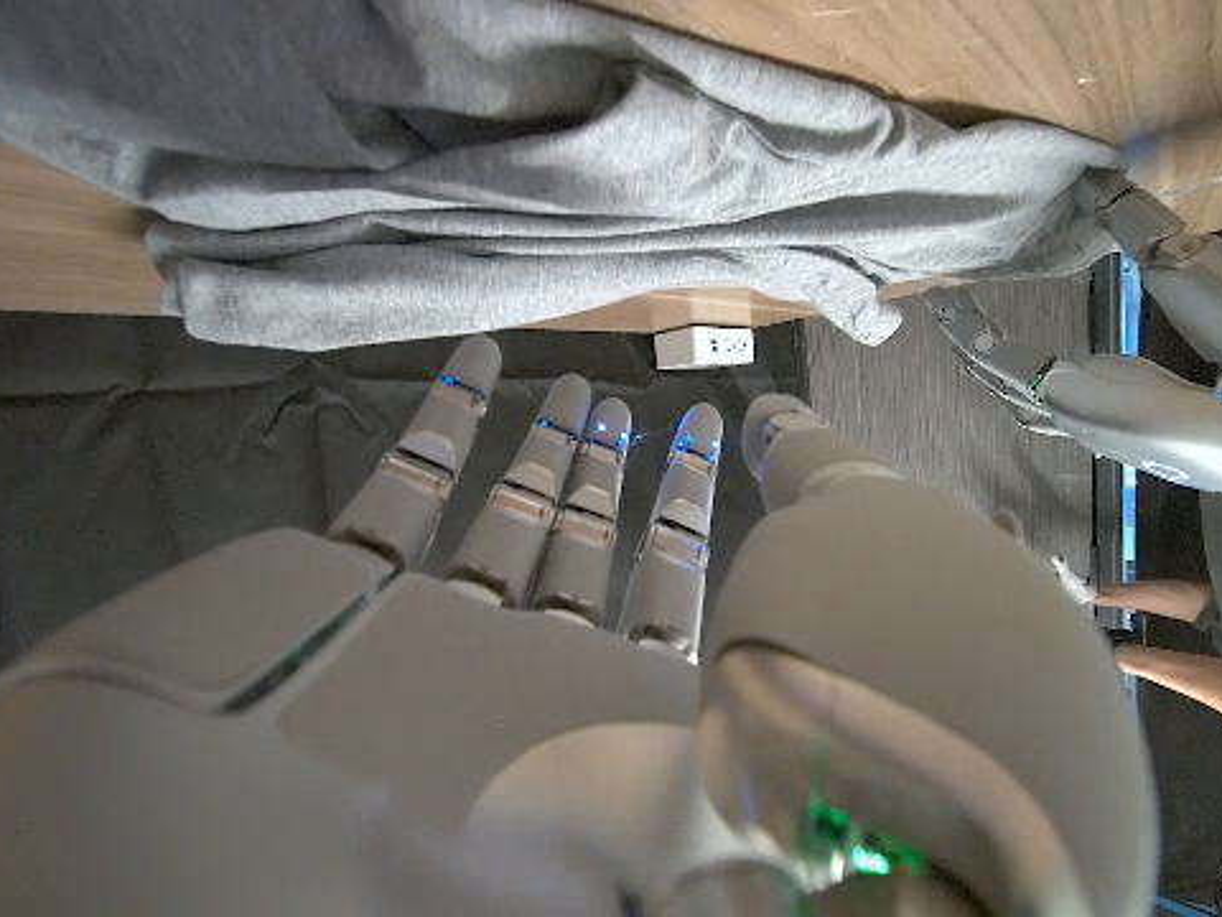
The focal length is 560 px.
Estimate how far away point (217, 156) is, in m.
0.18
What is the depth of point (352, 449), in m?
0.49
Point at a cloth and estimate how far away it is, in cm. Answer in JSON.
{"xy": [426, 166], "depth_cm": 19.8}
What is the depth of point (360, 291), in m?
0.26
